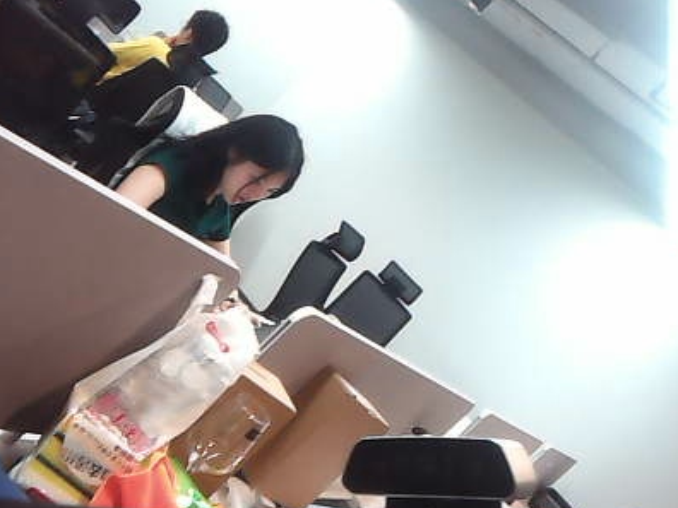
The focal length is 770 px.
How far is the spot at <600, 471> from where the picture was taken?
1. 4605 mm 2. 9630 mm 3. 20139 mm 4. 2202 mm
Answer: 1. 4605 mm
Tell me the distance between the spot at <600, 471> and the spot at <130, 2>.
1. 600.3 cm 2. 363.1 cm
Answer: 2. 363.1 cm
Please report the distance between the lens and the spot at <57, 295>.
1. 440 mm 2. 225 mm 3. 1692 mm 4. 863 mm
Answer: 4. 863 mm
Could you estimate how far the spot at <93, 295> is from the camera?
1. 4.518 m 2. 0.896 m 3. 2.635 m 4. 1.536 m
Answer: 2. 0.896 m
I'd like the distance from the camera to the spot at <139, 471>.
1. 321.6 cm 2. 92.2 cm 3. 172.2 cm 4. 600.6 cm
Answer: 2. 92.2 cm
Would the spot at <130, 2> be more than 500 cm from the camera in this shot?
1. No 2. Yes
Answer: 1. No
